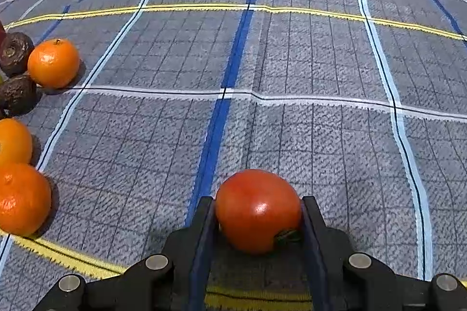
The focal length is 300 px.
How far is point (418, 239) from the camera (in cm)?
11.5
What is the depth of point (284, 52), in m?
0.201
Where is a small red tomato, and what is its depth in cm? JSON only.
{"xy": [256, 206], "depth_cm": 10.0}
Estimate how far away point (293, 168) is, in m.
0.142
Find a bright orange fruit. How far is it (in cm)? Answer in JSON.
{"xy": [18, 195], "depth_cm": 10.3}
